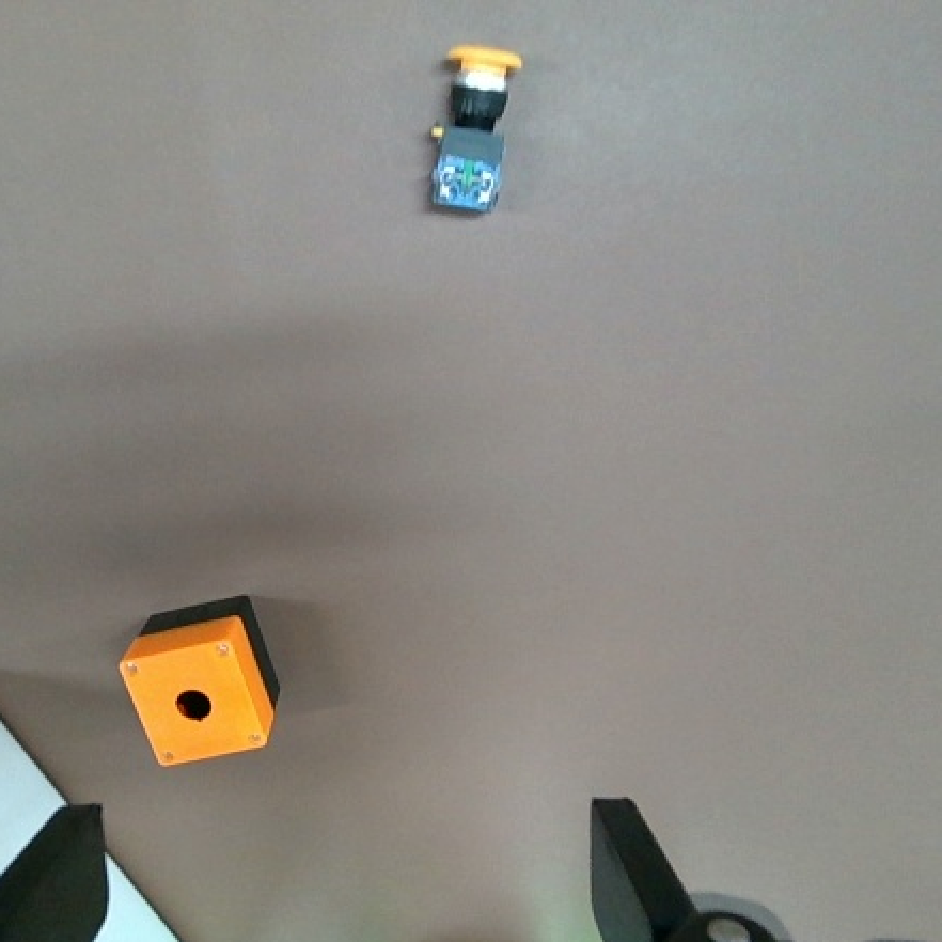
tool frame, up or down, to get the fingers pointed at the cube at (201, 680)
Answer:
In the end effector's frame, pointing straight at the cube at (201, 680) requires the gripper to move down.
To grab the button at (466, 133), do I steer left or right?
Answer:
That's right.
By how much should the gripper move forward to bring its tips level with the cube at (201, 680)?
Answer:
About 12.9 inches.
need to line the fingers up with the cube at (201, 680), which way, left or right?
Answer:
Left!
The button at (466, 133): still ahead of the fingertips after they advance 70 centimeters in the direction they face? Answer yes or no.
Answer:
no
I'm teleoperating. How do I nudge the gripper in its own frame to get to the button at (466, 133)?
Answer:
The gripper should go 1.8 inches to the right, 8.9 inches up and 11.4 inches forward.
